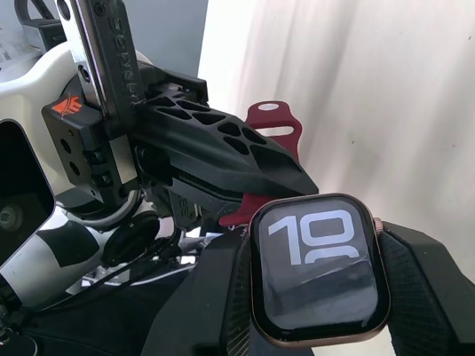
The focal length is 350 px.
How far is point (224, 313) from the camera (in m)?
0.062
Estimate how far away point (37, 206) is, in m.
0.119
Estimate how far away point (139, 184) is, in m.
0.137
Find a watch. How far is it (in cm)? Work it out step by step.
Position in the image: (318, 269)
Edges: (310, 196), (325, 345)
Apparent span = sqrt((325 - 310)**2 + (345 - 196)**2) = 150 px
Real span ~ 3.8 cm
Depth = focal length * real span / apparent span = 350 * 3.8 / 150 = 8.9 cm
